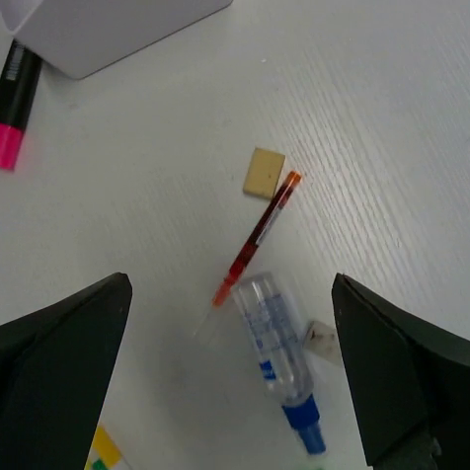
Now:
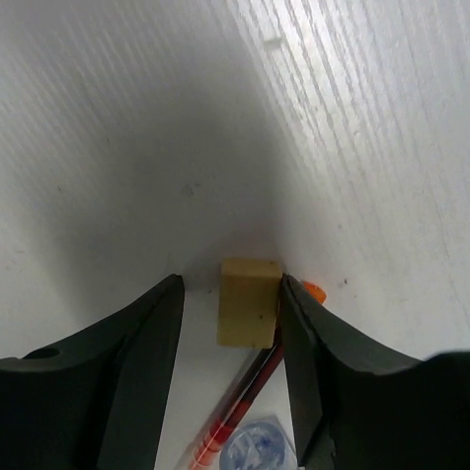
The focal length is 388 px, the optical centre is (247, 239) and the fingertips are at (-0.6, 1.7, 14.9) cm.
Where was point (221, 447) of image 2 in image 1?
[236, 282]
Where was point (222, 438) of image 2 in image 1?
[236, 272]
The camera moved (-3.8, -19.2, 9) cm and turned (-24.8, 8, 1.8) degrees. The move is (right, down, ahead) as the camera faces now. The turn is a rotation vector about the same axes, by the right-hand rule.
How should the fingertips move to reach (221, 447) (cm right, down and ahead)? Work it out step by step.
In image 1: (236, 282)
Lens distortion: small
With the camera's turn undone = (236, 282) rotated by (24.8, -8, -1.8) degrees = (177, 110)
Disparity in y = 110 − 447 = -337 px
Pixels from centre = 110 − 239 = -129 px
Depth = (focal length × move down − pixels from centre × move ahead) ÷ disparity = (388 × (-19.2) − (-129) × 9) ÷ (-337) = (-7449.6 − (-1161)) ÷ (-337) = -6288.6 ÷ (-337) = 18.7 cm
Right of the camera = (x − centre x) × depth ÷ focal length = (221 − 247) × 18.7 ÷ 388 = -1.3 cm
Down from the camera = (y − centre y) × depth ÷ focal length = (447 − 239) × 18.7 ÷ 388 = 10.0 cm
Offset = (right, down, depth) − fingertips = (-1.3, 10.0, 18.7) − (-0.6, 1.7, 14.9) = (-0.7, 8.3, 3.8) cm
If I closed now, would that point be between the fingertips? no
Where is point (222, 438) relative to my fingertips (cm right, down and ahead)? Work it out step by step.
In image 1: (236, 272)
Lens distortion: small
With the camera's turn undone = (236, 272) rotated by (24.8, -8, -1.8) degrees = (176, 98)
Disparity in y = 98 − 438 = -340 px
Pixels from centre = 98 − 239 = -141 px
Depth = (focal length × move down − pixels from centre × move ahead) ÷ disparity = (388 × (-19.2) − (-141) × 9) ÷ (-340) = (-7449.6 − (-1269)) ÷ (-340) = -6180.6 ÷ (-340) = 18.2 cm
Right of the camera = (x − centre x) × depth ÷ focal length = (222 − 247) × 18.2 ÷ 388 = -1.2 cm
Down from the camera = (y − centre y) × depth ÷ focal length = (438 − 239) × 18.2 ÷ 388 = 9.3 cm
Offset = (right, down, depth) − fingertips = (-1.2, 9.3, 18.2) − (-0.6, 1.7, 14.9) = (-0.6, 7.6, 3.3) cm
If I closed now, would that point be between the fingertips? no
